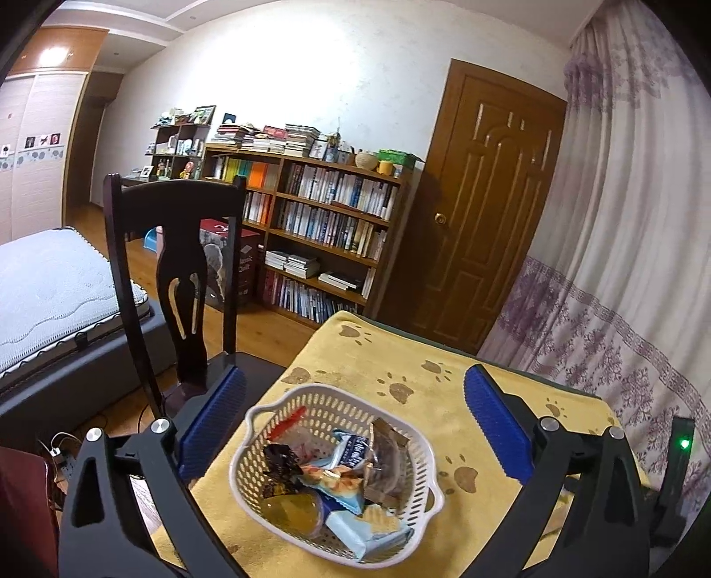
How far away from the viewer does point x=300, y=479 sit?
Maybe 0.19 m.
Estimate depth: point x=515, y=239.
Estimated at 1.52 m.
Work out how far point x=226, y=276 is from the camera's viewpoint.
It's about 0.73 m away.
How far into the scene is point x=293, y=171, counting from the camera?
Looks like 1.68 m.
Tell me the distance from the viewpoint to point x=415, y=340.
The depth is 0.56 m.
In this picture, how far from the camera is point x=465, y=171?
Somewhere near 1.50 m.
